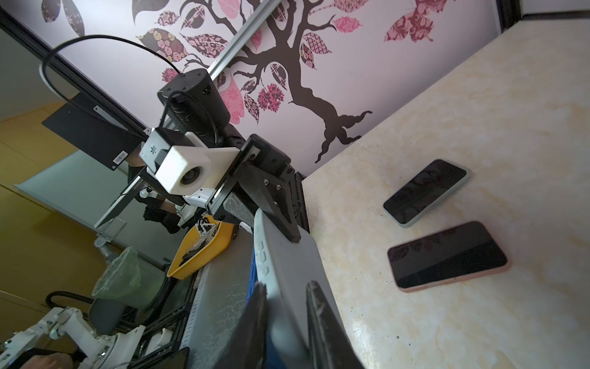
Question: If this image were a map with north pointing up, which of the pink-cased phone @ (447, 255) or the pale-green-cased phone @ (426, 192) would lie further north?
[a] the pink-cased phone
[b] the pale-green-cased phone
Answer: [b]

Question: For a person standing where the camera is and facing the same way, which hand, left or right, is nearer to the pale-green-cased phone @ (426, 192)?
[a] left
[b] right
Answer: [b]

